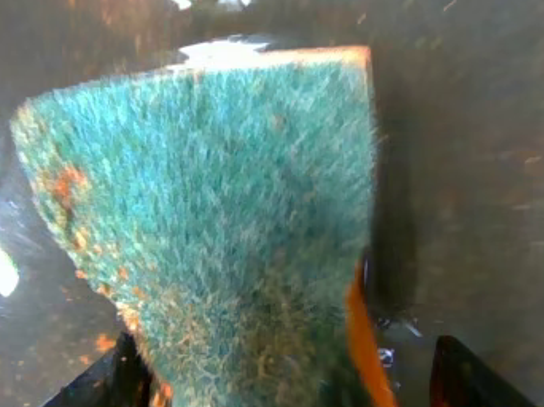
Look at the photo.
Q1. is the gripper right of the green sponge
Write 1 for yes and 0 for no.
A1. 1

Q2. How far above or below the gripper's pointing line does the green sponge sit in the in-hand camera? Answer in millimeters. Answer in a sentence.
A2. The green sponge is 42 millimeters up.

